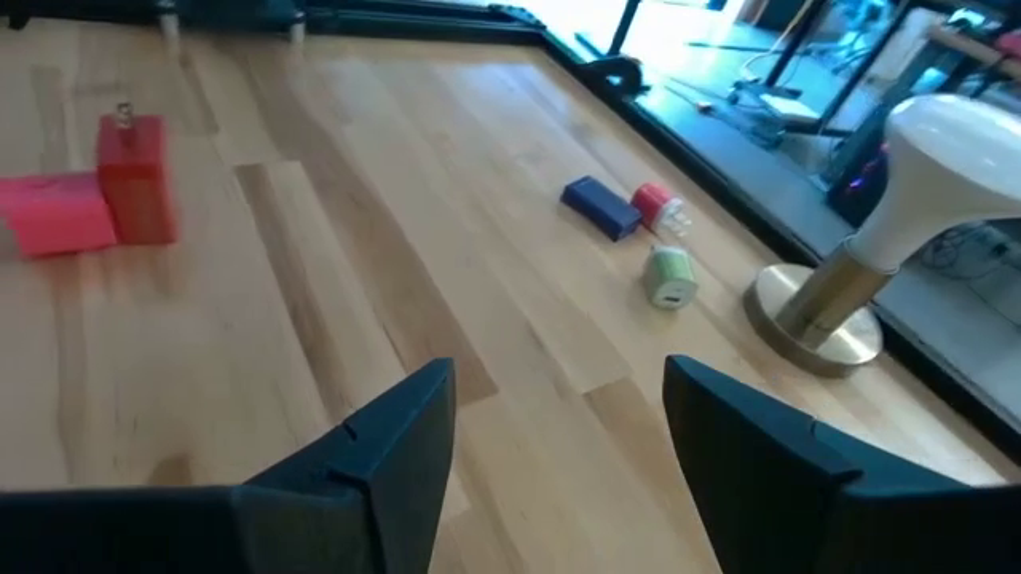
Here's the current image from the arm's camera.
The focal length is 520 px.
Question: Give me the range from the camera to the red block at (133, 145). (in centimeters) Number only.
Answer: 26.1

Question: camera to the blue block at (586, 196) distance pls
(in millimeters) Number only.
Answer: 422

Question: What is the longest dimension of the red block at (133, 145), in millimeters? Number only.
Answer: 61

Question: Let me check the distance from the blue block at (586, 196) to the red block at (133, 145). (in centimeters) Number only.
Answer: 29.8

